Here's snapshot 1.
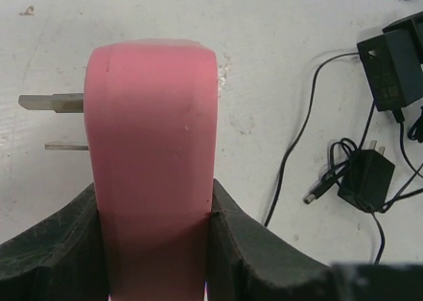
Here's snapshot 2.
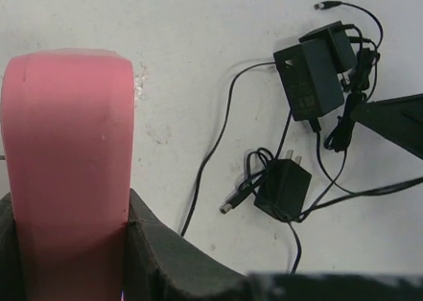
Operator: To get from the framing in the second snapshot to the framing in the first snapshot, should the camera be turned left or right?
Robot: left
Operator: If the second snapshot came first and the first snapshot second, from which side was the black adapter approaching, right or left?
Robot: left
